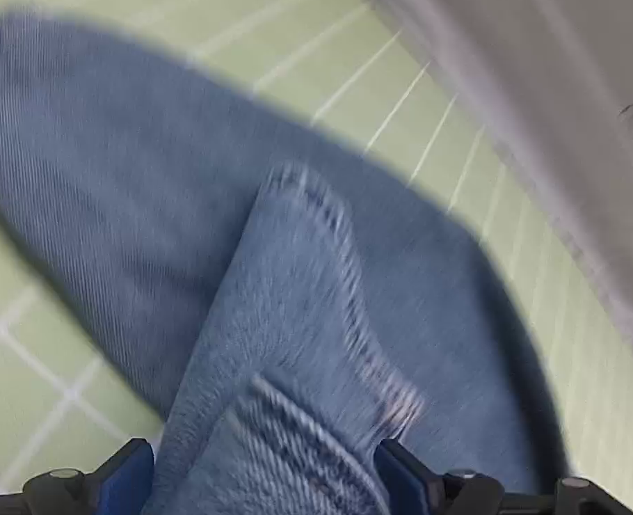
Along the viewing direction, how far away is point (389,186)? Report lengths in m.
Roughly 0.302 m.
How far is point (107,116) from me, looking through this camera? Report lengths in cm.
Roughly 21.4 cm.
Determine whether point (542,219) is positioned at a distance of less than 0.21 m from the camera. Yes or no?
No.
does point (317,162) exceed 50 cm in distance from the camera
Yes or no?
No.
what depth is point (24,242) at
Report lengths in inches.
Roughly 6.8 in.
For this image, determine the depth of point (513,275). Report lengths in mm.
Roughly 381 mm.
